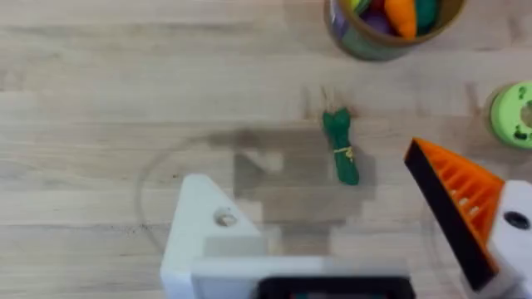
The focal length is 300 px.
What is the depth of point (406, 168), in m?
0.41
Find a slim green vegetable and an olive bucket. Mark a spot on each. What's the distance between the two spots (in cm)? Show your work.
Slim green vegetable: pixel (341, 145), depth: about 39.8 cm
Olive bucket: pixel (386, 24), depth: about 37.5 cm
Offset across the image: about 15.8 cm
Depth offset = 39.8 - 37.5 = 2.3 cm
Straight-line distance = sqrt(offset across the image^2 + depth offset^2) = sqrt(15.8^2 + 2.3^2) = 16.0 cm
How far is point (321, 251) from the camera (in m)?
0.40
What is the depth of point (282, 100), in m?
0.43
